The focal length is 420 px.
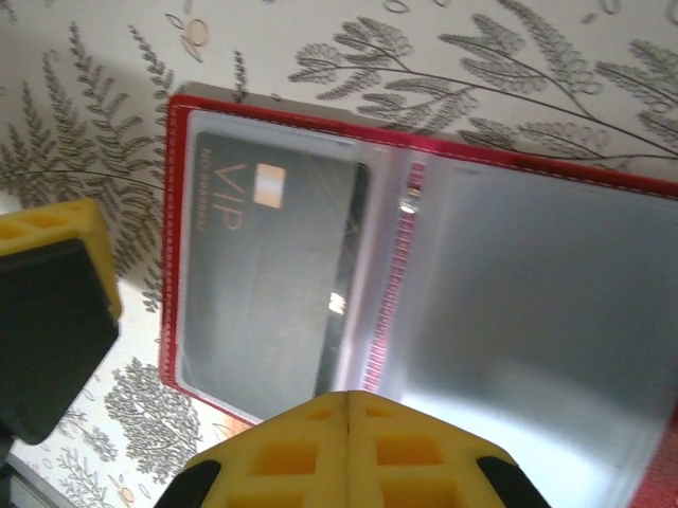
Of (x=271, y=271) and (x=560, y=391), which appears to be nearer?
(x=560, y=391)

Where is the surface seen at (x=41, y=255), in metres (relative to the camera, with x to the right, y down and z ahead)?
(-0.073, 0.000, 0.099)

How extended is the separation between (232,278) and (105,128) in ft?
0.247

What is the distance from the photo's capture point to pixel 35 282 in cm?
9.8

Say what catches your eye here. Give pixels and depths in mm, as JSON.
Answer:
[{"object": "small red folding card holder", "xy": [531, 296], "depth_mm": 96}]

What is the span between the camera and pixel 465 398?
109 millimetres

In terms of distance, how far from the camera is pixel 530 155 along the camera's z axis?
0.307 ft

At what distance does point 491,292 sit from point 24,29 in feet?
0.621

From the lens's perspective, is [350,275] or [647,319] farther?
[350,275]

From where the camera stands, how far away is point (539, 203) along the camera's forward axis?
9.2 cm

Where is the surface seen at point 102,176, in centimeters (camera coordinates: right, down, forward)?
(-9.0, -2.9, 15.4)

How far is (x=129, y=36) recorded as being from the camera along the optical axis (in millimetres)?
134

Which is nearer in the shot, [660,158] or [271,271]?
[660,158]

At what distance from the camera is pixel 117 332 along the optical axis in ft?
0.425

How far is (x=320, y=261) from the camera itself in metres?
0.116

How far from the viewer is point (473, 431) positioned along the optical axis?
0.110 metres

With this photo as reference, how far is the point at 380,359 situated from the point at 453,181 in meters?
0.053

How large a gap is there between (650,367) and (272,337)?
3.87 inches
